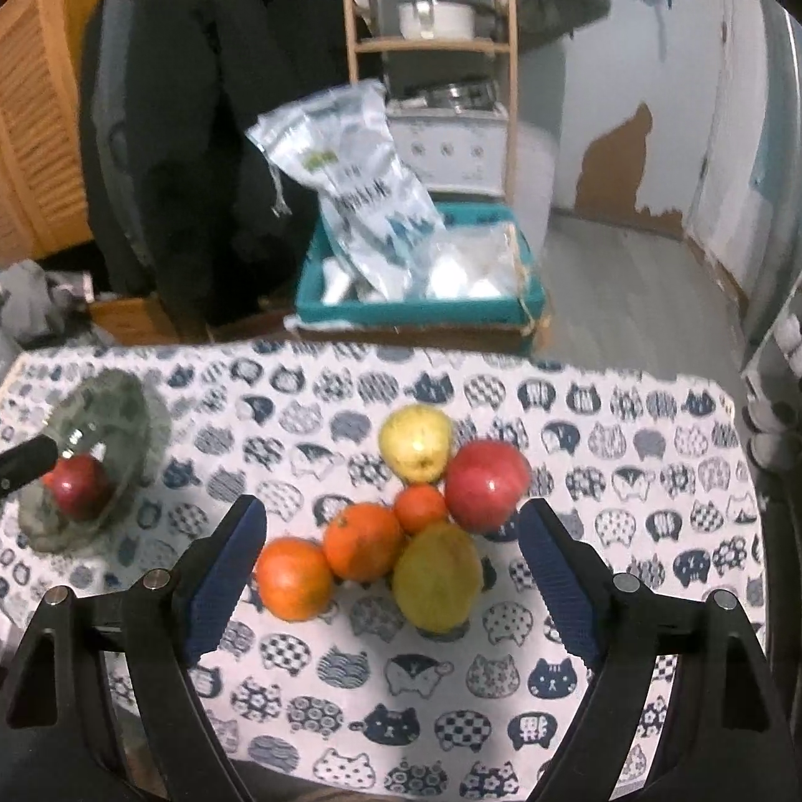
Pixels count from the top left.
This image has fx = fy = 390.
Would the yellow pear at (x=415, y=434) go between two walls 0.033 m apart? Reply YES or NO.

NO

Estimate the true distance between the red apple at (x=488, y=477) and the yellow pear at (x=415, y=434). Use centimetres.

7 cm

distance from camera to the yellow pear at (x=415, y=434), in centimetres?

30 cm

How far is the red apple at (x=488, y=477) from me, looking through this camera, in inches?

11 in

